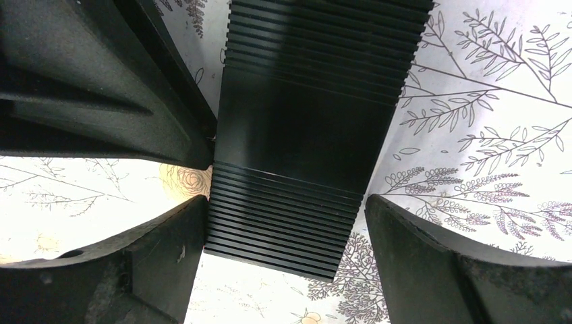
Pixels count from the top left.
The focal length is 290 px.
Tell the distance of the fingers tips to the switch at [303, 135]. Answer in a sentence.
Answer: The Euclidean distance from the gripper fingertips to the switch at [303, 135] is 47 millimeters.
